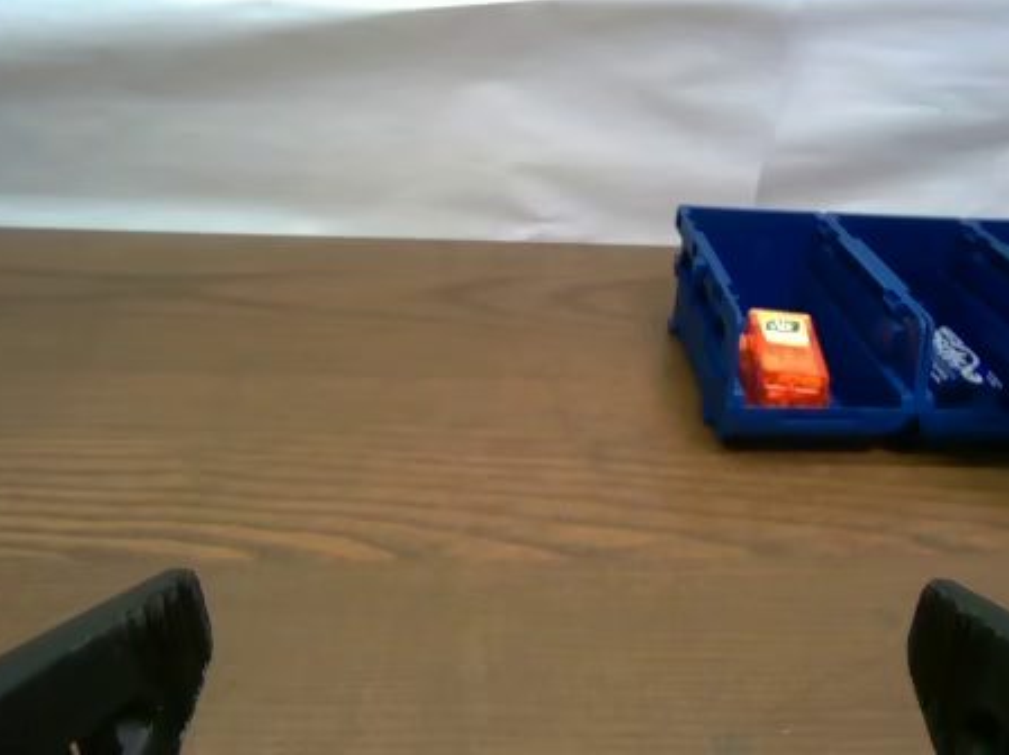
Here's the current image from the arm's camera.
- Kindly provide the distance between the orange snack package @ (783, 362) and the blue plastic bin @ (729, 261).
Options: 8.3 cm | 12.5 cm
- 12.5 cm
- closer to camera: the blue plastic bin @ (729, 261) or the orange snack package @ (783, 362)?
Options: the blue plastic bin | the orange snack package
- the orange snack package
